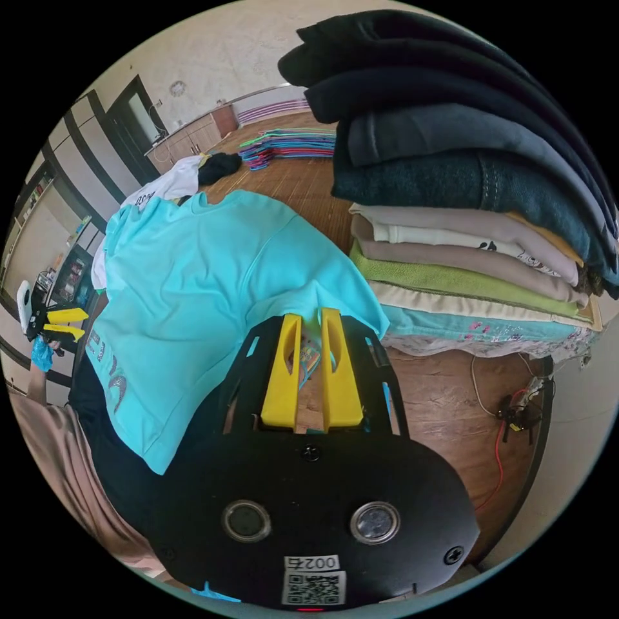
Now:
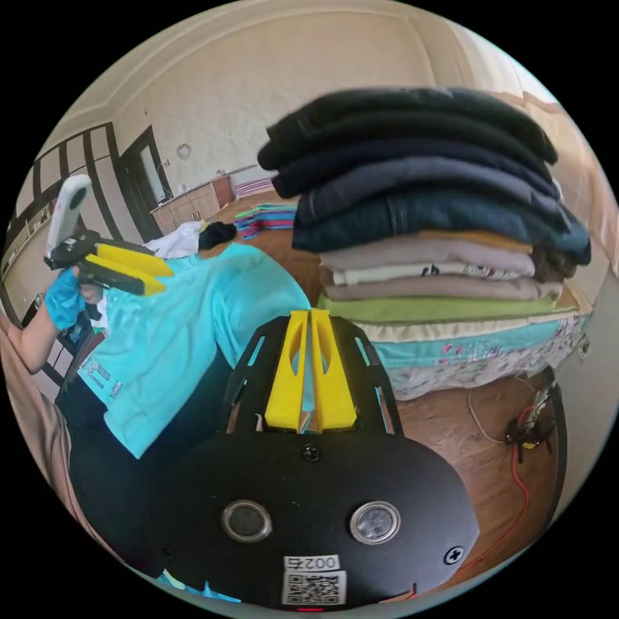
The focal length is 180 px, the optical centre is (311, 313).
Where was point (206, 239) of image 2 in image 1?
[206, 173]
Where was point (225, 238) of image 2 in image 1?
[229, 170]
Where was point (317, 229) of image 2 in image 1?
[376, 174]
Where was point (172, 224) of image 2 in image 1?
[169, 161]
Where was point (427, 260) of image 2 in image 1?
[490, 237]
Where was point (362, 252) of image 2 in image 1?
[420, 210]
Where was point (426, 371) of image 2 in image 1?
[448, 340]
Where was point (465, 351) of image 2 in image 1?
[491, 331]
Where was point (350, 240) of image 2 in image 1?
[420, 199]
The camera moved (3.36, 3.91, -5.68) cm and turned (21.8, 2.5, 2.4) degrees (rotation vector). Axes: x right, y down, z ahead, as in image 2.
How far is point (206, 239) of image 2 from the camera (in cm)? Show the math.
Same point in image 1: (206, 173)
Lens distortion: too large to triangulate
Depth ≈ 74.2 cm
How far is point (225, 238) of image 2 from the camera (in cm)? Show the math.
Same point in image 1: (229, 170)
Lens distortion: too large to triangulate
Depth ≈ 75.4 cm
